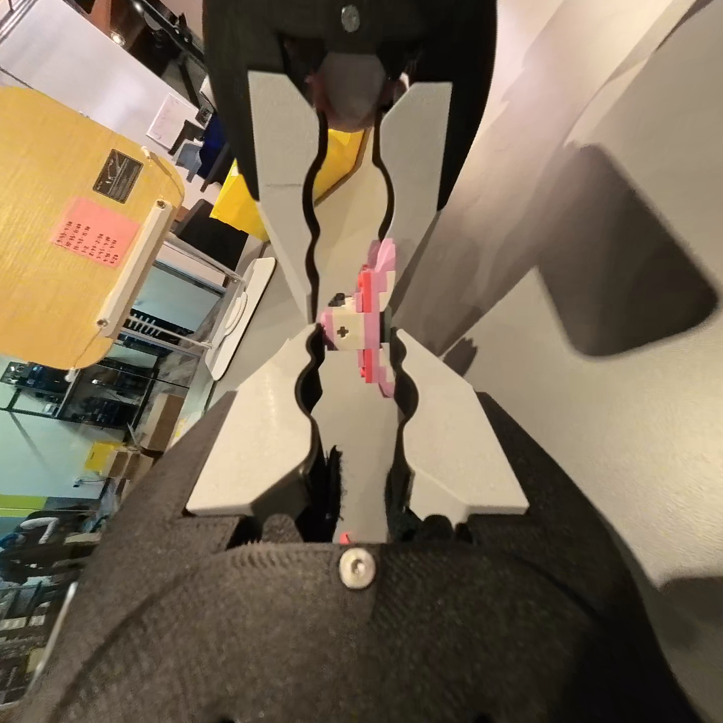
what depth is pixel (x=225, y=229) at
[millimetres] 2762
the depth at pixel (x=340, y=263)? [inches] 12.9
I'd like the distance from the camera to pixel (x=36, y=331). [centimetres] 40.0
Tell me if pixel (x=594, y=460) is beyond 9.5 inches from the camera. nope
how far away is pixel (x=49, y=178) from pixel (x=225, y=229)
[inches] 105.1
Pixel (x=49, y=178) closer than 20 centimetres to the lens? nope
